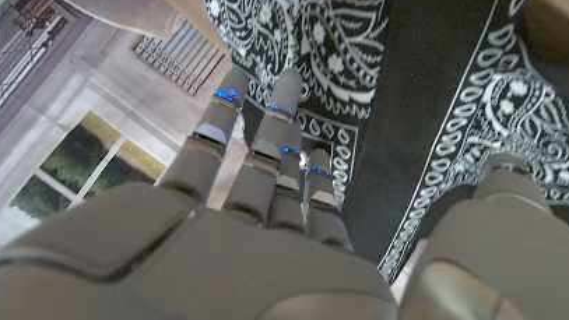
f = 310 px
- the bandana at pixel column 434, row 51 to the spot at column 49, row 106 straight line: 67cm
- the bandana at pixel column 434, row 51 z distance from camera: 15cm
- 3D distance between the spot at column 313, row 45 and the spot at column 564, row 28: 13cm
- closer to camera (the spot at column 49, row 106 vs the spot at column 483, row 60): The spot at column 483, row 60
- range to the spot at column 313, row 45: 19cm
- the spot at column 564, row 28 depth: 13cm
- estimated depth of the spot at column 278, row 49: 20cm
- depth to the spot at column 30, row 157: 60cm
